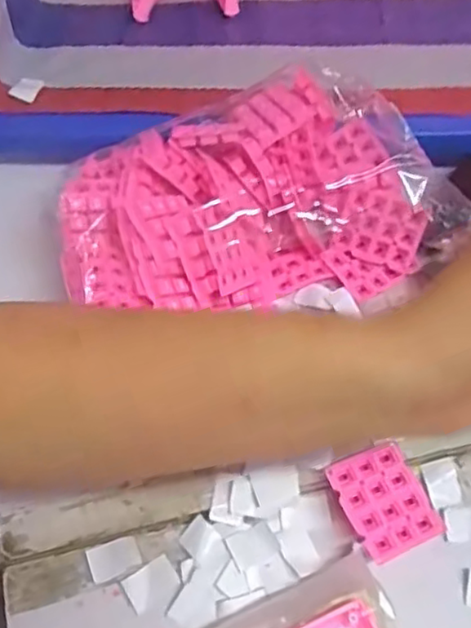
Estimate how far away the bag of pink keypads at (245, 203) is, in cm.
46.0
